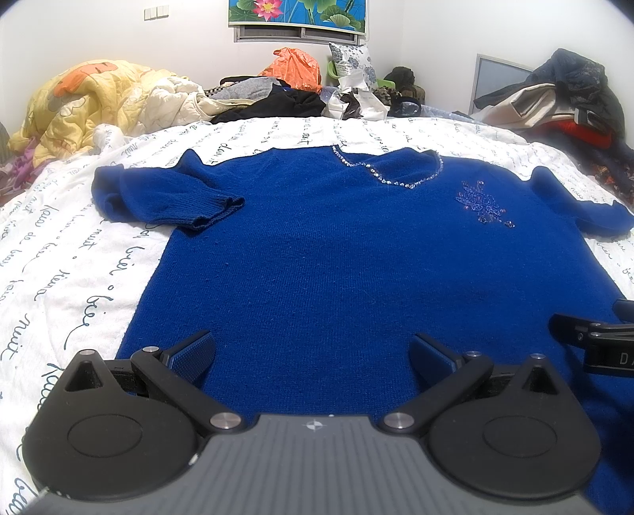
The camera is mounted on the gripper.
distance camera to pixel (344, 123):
23.6 inches
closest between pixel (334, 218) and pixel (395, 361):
Pixel (395, 361)
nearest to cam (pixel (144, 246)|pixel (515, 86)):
Pixel (144, 246)
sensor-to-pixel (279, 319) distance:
6.4 inches
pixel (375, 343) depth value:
5.9 inches
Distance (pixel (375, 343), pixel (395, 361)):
0.6 inches
